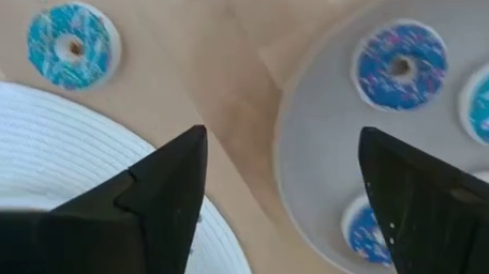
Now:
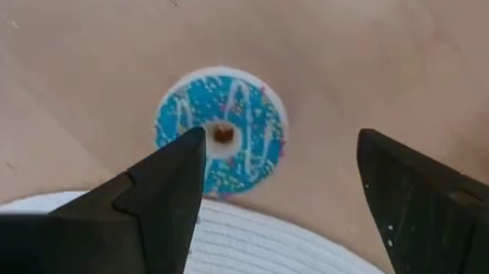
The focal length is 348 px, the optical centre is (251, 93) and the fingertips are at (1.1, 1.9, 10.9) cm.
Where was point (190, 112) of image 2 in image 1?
[50, 25]
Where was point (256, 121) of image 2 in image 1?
[91, 37]
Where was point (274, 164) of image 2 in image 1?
[101, 68]
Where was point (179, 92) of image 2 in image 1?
[46, 12]
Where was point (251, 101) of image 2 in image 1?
[90, 24]
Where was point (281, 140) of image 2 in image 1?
[108, 53]
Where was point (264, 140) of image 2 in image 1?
[95, 51]
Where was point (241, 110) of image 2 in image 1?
[82, 28]
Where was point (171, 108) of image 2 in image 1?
[39, 21]
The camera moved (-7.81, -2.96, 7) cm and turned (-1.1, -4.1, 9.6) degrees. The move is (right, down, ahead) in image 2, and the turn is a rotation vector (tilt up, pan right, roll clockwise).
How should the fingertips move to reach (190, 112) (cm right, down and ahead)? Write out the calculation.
Match in image 1: (50, 25)
Lens distortion: small
Corrected for the turn = (50, 25) rotated by (1.1, 4.1, -9.6) degrees = (73, 52)
Shift in x = 73 - 190 = -117 px
Pixels from centre = 73 - 251 = -178 px
Depth = (focal length · move right - pixels from centre · move ahead) / shift = (348 · (-7.81) - (-178) · 7) / (-117) = (-2717.88 - (-1246)) / (-117) = -1471.88 / (-117) = 12.6 cm
Right of the camera = (x - centre x) · depth / focal length = (190 - 251) · 12.6 / 348 = -2.2 cm
Down from the camera = (y - centre y) · depth / focal length = (112 - 93) · 12.6 / 348 = 0.7 cm
Offset = (right, down, depth) - fingertips = (-2.2, 0.7, 12.6) - (1.1, 1.9, 10.9) = (-3.3, -1.2, 1.7) cm
Between the fingers? no
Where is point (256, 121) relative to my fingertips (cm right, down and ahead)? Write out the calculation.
Match in image 1: (91, 37)
Lens distortion: small
Corrected for the turn = (91, 37) rotated by (1.1, 4.1, -9.6) degrees = (112, 57)
Shift in x = 112 - 256 = -144 px
Pixels from centre = 112 - 251 = -139 px
Depth = (focal length · move right - pixels from centre · move ahead) / shift = (348 · (-7.81) - (-139) · 7) / (-144) = (-2717.88 - (-973)) / (-144) = -1744.88 / (-144) = 12.1 cm
Right of the camera = (x - centre x) · depth / focal length = (256 - 251) · 12.1 / 348 = 0.2 cm
Down from the camera = (y - centre y) · depth / focal length = (121 - 93) · 12.1 / 348 = 1.0 cm
Offset = (right, down, depth) - fingertips = (0.2, 1.0, 12.1) - (1.1, 1.9, 10.9) = (-0.9, -0.9, 1.2) cm
Between the fingers? maybe
